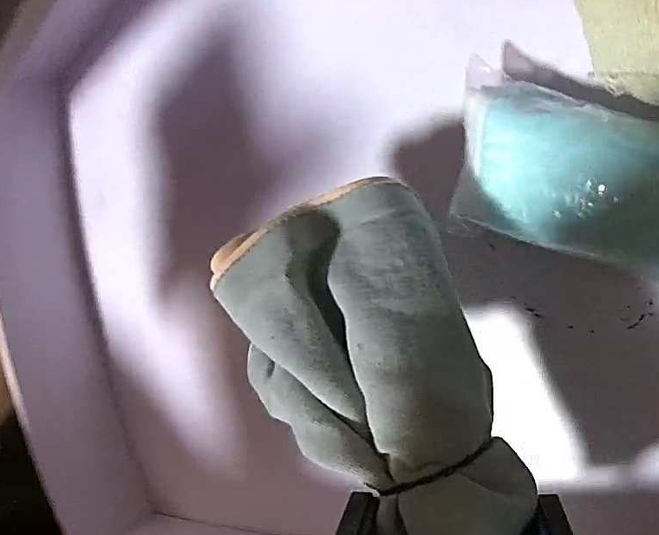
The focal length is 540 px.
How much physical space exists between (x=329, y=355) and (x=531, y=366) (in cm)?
10.8

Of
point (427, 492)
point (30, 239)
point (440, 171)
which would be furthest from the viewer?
point (30, 239)

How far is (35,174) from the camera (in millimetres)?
392

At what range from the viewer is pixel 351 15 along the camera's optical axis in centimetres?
21.9

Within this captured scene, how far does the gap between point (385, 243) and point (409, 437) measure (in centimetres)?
3.8

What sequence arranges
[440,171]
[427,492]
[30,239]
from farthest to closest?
[30,239], [440,171], [427,492]

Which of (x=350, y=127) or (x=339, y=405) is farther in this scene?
(x=350, y=127)

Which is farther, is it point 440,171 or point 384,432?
point 440,171

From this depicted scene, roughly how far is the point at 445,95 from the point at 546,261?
0.243 ft

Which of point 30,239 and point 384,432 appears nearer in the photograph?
point 384,432

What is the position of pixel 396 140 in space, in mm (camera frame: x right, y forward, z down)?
(25, 211, -52)

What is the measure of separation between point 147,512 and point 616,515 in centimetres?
37.0

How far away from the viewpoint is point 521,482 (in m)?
0.098

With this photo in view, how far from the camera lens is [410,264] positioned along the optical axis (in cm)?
10.3

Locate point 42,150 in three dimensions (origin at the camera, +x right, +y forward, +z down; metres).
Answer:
(-0.246, 0.399, -0.105)

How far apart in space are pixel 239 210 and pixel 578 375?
0.600ft

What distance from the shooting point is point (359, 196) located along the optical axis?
0.346 feet

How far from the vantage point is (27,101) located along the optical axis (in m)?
0.389

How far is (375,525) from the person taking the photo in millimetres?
99

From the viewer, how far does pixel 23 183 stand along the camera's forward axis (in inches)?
15.09

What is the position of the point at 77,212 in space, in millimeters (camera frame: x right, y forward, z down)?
(-211, 411, -52)

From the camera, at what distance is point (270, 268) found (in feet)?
0.343

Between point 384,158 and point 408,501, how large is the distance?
5.85 inches
